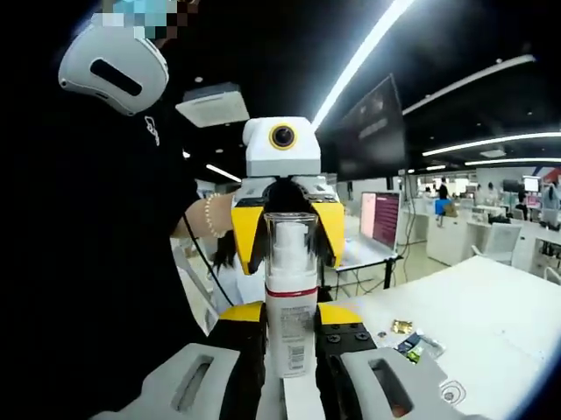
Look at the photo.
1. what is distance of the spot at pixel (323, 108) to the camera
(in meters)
2.559
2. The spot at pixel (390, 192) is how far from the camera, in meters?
0.660
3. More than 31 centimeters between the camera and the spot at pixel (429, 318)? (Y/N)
Y
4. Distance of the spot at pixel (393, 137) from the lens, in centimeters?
49.0
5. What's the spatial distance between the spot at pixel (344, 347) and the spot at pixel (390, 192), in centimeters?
72.1
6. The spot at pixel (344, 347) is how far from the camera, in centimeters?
6.2
